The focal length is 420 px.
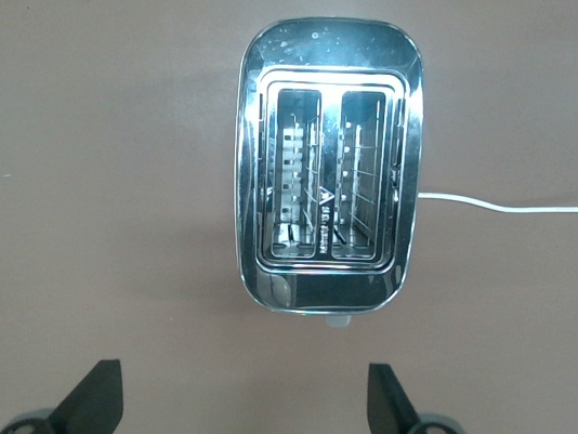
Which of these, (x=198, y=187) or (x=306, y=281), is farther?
(x=198, y=187)

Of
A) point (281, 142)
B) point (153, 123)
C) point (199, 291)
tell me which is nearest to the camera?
point (281, 142)

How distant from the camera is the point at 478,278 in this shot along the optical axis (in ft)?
1.854

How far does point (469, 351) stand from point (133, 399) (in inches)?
18.64

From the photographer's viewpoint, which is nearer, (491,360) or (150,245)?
(150,245)

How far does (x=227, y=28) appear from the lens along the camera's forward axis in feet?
1.654

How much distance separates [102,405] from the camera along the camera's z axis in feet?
0.433

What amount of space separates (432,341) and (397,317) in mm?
61

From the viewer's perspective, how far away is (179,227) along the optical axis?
1.775 feet

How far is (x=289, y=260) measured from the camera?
1.195 ft

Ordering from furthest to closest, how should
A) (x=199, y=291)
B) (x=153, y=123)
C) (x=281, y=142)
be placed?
(x=199, y=291)
(x=153, y=123)
(x=281, y=142)

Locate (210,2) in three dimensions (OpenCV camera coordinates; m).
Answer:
(-0.094, -0.257, 0.499)

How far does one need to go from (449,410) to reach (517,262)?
23.1 centimetres

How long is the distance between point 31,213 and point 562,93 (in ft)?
2.268

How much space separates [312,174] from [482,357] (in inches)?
16.04

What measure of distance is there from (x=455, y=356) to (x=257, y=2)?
20.91 inches

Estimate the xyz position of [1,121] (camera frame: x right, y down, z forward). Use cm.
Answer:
(-36.1, -12.0, 51.1)

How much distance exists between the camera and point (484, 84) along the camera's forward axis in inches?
20.65

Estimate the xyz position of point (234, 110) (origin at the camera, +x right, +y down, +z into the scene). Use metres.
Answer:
(-0.068, -0.132, 0.519)

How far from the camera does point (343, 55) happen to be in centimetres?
33.3

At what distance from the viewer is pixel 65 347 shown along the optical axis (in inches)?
22.13

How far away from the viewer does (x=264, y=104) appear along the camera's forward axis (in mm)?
340

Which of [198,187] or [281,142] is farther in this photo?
[198,187]
